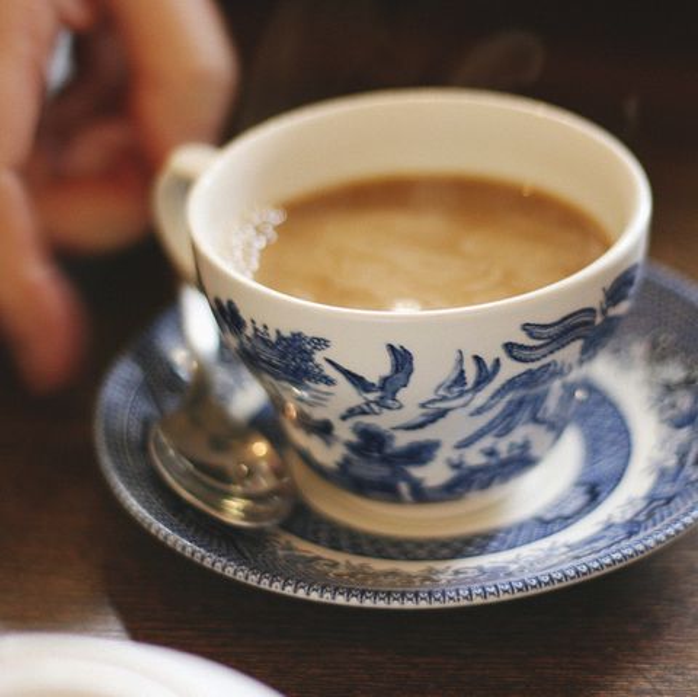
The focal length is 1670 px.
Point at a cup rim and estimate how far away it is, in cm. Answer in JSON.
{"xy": [422, 96], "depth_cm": 33.9}
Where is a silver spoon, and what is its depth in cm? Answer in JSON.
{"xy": [218, 438], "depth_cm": 32.4}
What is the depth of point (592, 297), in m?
0.287
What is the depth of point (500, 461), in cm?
30.6
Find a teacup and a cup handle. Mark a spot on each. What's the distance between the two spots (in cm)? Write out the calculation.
Teacup: at (426, 360), depth ≈ 28.4 cm
Cup handle: at (176, 204), depth ≈ 34.4 cm
Gap in the image plane ≈ 5.8 cm
Depth gap = 34.4 - 28.4 = 6.0 cm
Total distance = sqrt(gap in the image plane^2 + depth gap^2) = sqrt(5.8^2 + 6.0^2) = 8.3 cm
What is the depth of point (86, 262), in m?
0.400
